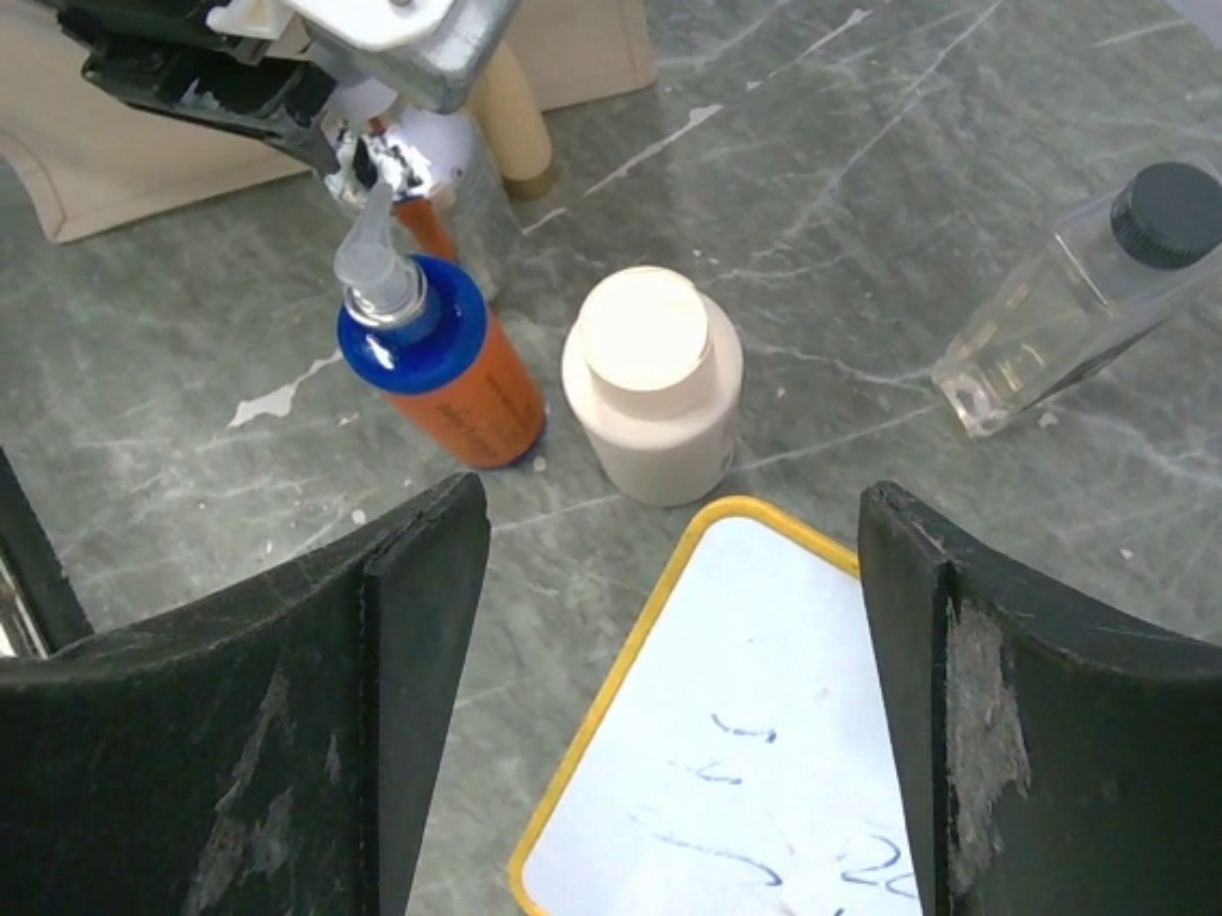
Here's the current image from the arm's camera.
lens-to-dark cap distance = 11.1 inches
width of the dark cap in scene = 1.5 inches
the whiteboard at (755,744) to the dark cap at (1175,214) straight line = 9.2 inches
